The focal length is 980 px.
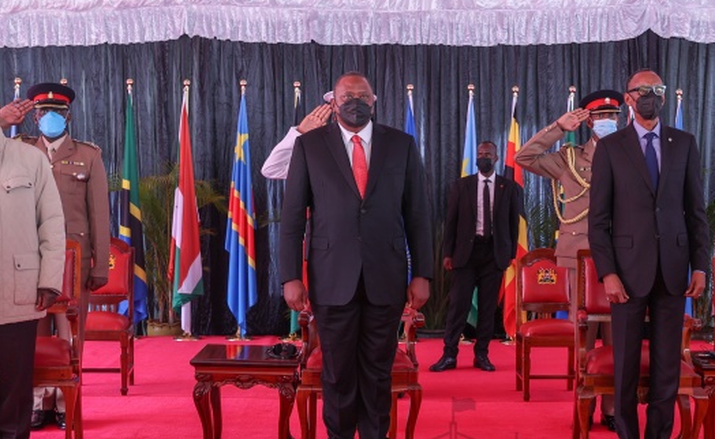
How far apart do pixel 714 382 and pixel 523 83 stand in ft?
17.7

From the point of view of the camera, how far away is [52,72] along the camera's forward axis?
975cm

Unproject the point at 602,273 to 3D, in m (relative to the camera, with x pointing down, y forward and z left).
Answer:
(0.23, 4.10, -1.05)

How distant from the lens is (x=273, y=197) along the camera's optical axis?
9.44 metres

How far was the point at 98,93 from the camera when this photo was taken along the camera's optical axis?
31.8 feet

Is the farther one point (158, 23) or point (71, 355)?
point (158, 23)

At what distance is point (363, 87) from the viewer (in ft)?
13.5

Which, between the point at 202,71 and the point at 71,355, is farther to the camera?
the point at 202,71

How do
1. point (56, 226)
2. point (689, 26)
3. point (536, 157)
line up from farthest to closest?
point (689, 26)
point (536, 157)
point (56, 226)

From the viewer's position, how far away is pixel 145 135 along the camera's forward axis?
9617 millimetres

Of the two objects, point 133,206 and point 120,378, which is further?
point 133,206

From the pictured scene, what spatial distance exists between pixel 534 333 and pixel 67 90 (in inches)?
126

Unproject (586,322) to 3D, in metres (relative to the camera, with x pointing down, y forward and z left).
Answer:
(0.52, 4.82, -1.15)

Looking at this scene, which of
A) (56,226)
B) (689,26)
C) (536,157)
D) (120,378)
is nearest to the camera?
(56,226)

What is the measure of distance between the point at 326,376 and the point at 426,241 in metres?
0.71

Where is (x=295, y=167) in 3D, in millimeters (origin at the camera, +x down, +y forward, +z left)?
(-219, 4101, 255)

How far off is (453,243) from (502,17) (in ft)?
8.54

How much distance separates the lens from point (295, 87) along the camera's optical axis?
31.1ft

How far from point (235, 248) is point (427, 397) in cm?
338

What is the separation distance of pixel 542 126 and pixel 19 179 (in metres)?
5.94

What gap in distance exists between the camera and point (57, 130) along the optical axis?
19.2ft

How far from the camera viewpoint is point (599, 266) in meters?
4.11

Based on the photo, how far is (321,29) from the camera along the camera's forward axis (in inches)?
363
